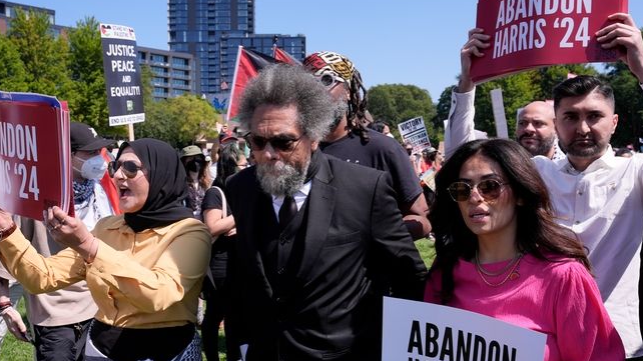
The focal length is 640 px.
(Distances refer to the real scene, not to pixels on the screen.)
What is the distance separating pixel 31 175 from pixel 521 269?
196 centimetres

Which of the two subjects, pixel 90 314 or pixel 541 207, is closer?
pixel 541 207

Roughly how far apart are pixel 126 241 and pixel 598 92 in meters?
2.43

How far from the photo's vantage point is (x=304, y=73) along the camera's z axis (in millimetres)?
2760

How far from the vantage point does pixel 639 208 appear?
296 cm

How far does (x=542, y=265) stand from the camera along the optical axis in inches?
89.6

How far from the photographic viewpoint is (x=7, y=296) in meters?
4.49

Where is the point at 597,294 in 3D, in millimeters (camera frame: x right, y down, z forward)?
(940, 389, 2162)

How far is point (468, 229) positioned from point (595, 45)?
972 millimetres

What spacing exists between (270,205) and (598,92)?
5.68ft

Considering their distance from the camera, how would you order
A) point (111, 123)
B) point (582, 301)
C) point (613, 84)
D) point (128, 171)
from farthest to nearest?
1. point (613, 84)
2. point (111, 123)
3. point (128, 171)
4. point (582, 301)

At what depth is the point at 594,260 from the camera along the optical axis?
2.96 metres

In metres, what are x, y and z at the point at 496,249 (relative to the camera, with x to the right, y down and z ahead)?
(0.67, 0.26, 2.43)

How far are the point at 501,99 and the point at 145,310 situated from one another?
3299 mm

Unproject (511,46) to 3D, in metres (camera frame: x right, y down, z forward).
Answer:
(0.89, -0.63, 2.98)

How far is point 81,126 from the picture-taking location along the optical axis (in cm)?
494

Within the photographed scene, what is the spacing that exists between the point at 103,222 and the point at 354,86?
1.59 m

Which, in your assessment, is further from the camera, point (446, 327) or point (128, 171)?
point (128, 171)

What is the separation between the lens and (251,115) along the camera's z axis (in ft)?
8.87

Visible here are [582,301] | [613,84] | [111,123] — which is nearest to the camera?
[582,301]

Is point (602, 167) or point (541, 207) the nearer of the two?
point (541, 207)

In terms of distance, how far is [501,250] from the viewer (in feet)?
7.91

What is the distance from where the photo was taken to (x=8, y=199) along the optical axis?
2.74 meters
